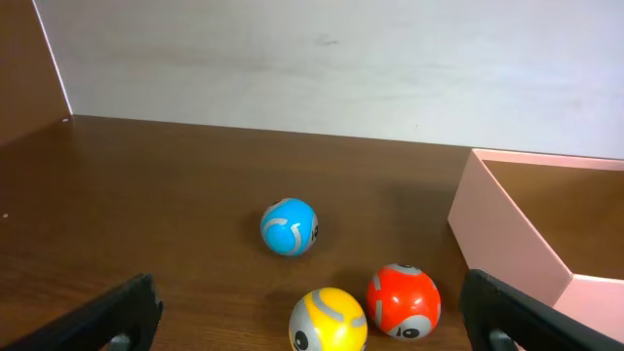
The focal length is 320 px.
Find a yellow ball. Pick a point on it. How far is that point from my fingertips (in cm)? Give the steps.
Where the fingertips would meet: at (309, 288), depth ≈ 9.5 cm
Yellow ball: at (328, 328), depth ≈ 21.9 cm
Ahead = object depth - fingertip depth = 21.9 - 9.5 = 12.4 cm
Right of the fingertips ≈ 1.2 cm
Down from the fingertips ≈ 7.1 cm
Total distance = √(ahead² + right² + down²) = √(12.4² + 1.2² + 7.1²) = 14.3 cm
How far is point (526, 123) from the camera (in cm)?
58.8
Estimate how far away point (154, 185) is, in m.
0.453
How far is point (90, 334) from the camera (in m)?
0.066
